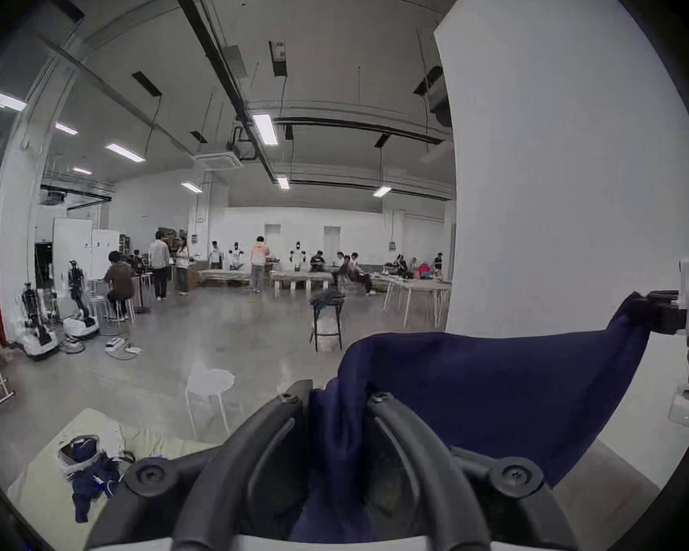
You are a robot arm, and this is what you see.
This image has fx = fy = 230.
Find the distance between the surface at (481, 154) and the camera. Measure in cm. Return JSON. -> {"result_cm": 95}
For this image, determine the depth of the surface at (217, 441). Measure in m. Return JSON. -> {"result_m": 1.15}
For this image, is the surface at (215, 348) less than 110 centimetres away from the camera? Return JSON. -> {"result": false}
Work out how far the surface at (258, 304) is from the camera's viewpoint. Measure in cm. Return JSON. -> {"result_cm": 500}
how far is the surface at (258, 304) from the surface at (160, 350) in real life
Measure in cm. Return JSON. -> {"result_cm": 281}
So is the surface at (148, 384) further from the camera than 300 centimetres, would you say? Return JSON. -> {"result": false}
